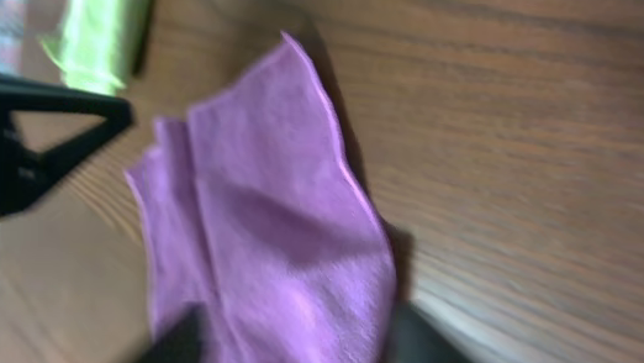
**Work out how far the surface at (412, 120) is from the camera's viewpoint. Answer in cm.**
~22.1 cm

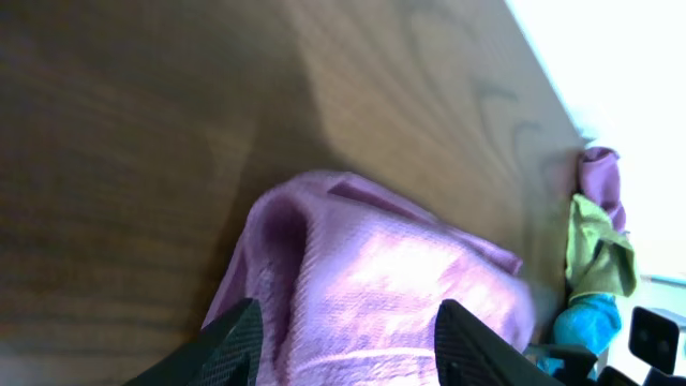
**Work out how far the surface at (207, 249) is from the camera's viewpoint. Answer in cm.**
~13.5 cm

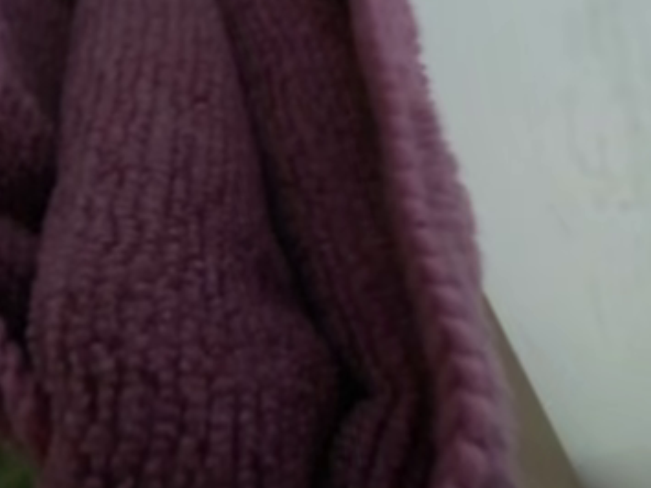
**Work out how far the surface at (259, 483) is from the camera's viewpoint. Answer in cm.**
~6.6 cm

